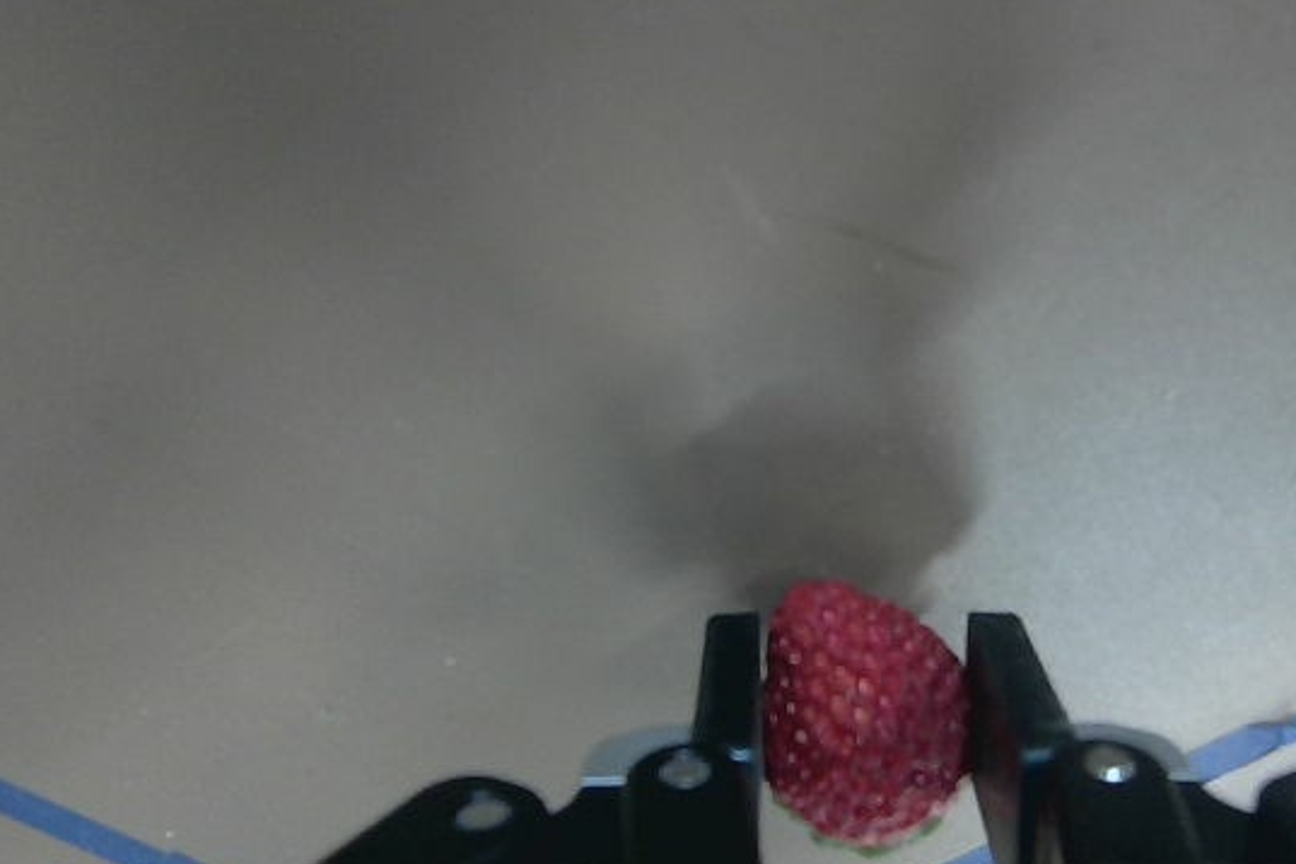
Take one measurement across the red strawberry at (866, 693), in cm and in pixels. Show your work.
Real size ~ 3.1 cm
Edges: (866, 594), (866, 845)
Size in pixels = 845 - 594 = 251 px
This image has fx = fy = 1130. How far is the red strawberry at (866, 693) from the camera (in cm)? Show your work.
Distance from the camera = focal length * real size / size in pixels = 1130 * 3.1 / 251 = 14.0 cm
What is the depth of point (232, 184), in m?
0.12
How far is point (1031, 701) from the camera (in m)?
0.13
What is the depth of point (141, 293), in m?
0.13
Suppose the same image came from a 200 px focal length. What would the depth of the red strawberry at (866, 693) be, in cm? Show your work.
Distance from the camera = focal length * real size / size in pixels = 200 * 3.1 / 251 = 2.5 cm
